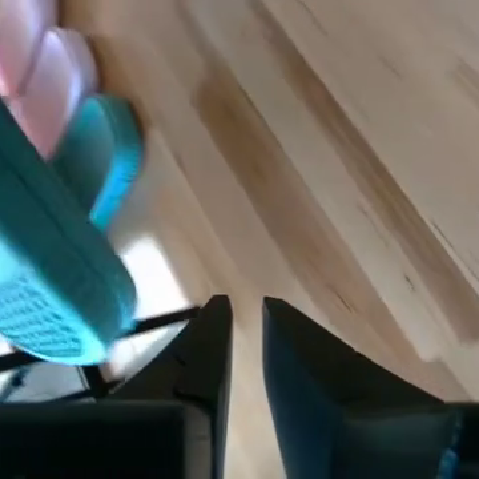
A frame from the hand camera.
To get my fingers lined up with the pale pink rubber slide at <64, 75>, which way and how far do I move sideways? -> 15.0cm to the left
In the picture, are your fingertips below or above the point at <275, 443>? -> Above
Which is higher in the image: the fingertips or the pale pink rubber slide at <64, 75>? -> The pale pink rubber slide at <64, 75>
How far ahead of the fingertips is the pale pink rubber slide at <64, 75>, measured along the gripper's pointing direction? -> Roughly 33.3cm
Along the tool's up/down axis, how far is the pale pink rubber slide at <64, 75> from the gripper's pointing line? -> 6.7cm up
